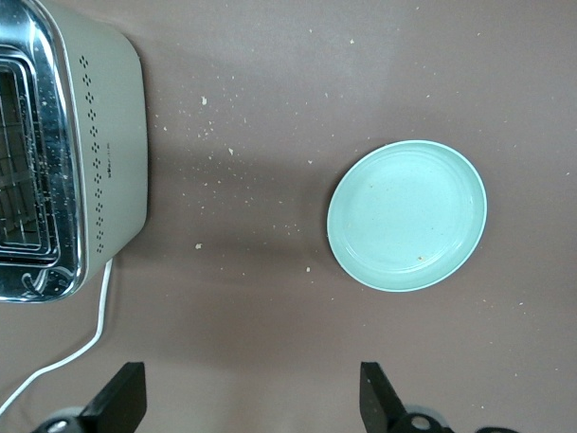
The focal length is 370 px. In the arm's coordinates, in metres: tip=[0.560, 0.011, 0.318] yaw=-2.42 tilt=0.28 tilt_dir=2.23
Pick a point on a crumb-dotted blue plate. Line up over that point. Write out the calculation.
Crumb-dotted blue plate: at (407, 210)
Spot straight below the gripper: (272, 188)
Gap right in the image ≈ 0.175 m
Gap up in the image ≈ -0.031 m
Image right, in the arm's axes = (cos(yaw), sin(yaw)) = (cos(-2.42), sin(-2.42)) = (-0.751, -0.661)
Image up, in the arm's axes = (-sin(yaw), cos(yaw)) = (0.661, -0.751)
Move = gap right × image right + gap up × image up = 0.175 × (-0.751, -0.661) + (-0.031) × (0.661, -0.751) = (-0.152, -0.092) m
Goal = tip + move = (0.560, 0.011) + (-0.152, -0.092) = (0.408, -0.081) m
Length of the move = √((-0.152)² + (-0.092)²) = 0.178 m
Lined up already (within 0.02 m)? 0.178 ≥ 0.02, so no
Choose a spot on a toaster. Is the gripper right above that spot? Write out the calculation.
Toaster: at (60, 135)
Spot straight below the gripper: (272, 188)
Gap right in the image ≈ -0.150 m
Gap up in the image ≈ 0.089 m
Image right, in the arm's axes = (cos(yaw), sin(yaw)) = (cos(-2.42), sin(-2.42)) = (-0.751, -0.661)
Image up, in the arm's axes = (-sin(yaw), cos(yaw)) = (0.661, -0.751)
Move = gap right × image right + gap up × image up = -0.150 × (-0.751, -0.661) + 0.089 × (0.661, -0.751) = (0.171, 0.032) m
Goal = tip + move = (0.560, 0.011) + (0.171, 0.032) = (0.731, 0.043) m
Length of the move = √(0.171² + 0.032²) = 0.174 m
Lined up (within 0.02 m)? 0.174 ≥ 0.02, so no
